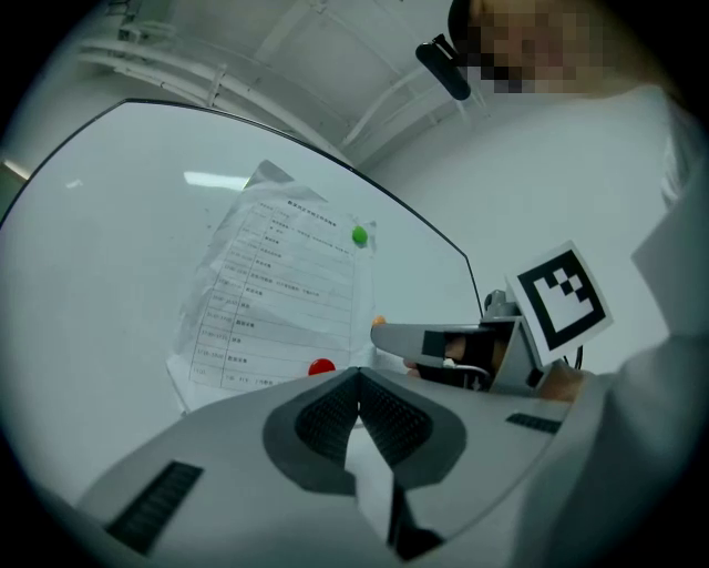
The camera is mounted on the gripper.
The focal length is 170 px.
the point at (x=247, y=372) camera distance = 5 in
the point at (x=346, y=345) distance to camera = 7 in
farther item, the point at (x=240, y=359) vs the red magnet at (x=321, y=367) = the red magnet at (x=321, y=367)
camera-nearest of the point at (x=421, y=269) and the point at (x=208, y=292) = the point at (x=208, y=292)
